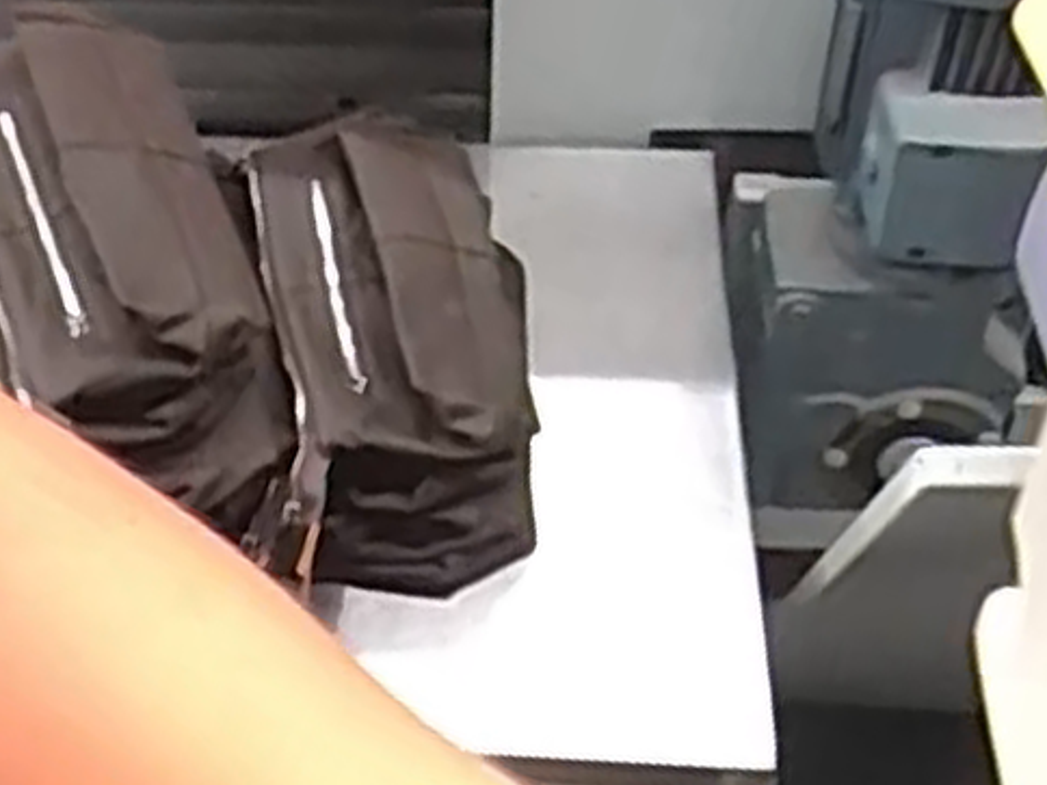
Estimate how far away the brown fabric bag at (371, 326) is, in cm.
89.6
